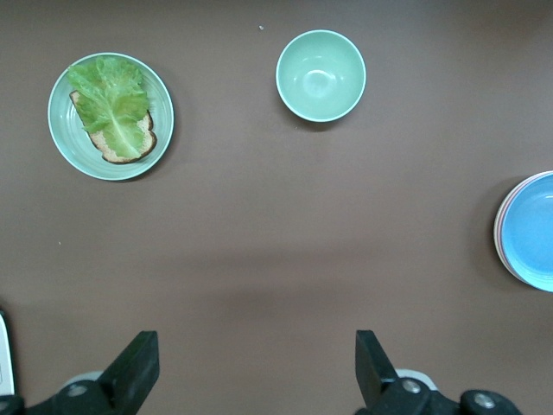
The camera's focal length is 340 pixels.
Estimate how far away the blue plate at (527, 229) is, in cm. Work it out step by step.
True size ≈ 16.3 cm
Edges: (527, 184), (527, 283)
Size in the image = 283 - 184 = 99 px
Distance = focal length · true size / size in the image = 340 · 16.3 / 99 = 56.0 cm
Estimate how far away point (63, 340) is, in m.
0.584
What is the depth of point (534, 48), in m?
0.548
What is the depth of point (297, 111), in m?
0.514
